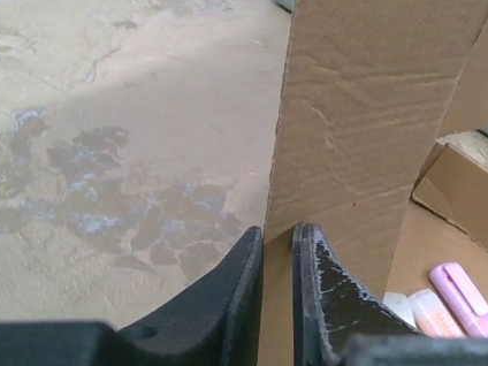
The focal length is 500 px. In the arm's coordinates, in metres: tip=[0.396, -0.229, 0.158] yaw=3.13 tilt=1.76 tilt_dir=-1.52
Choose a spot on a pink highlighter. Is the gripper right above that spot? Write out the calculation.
Pink highlighter: pixel (456, 287)
Where the gripper would land: (286, 231)
Gap right in the picture ≈ 0.160 m
Gap up in the picture ≈ 0.112 m (measured in the arm's xy plane; from this camera angle, the point appears below the landing spot)
Picture right, in the arm's axes = (cos(yaw), sin(yaw)) = (cos(3.13), sin(3.13)) = (-1.000, 0.012)
Picture up, in the arm's axes = (-sin(yaw), cos(yaw)) = (-0.012, -1.000)
Move = gap right × picture right + gap up × picture up = 0.160 × (-1.000, 0.012) + 0.112 × (-0.012, -1.000) = (-0.161, -0.110) m
Target = tip + move = (0.396, -0.229) + (-0.161, -0.110) = (0.235, -0.339) m
Distance to move = √((-0.161)² + (-0.110)²) = 0.195 m
Lined up (within 0.02 m)? 0.195 ≥ 0.02, so no
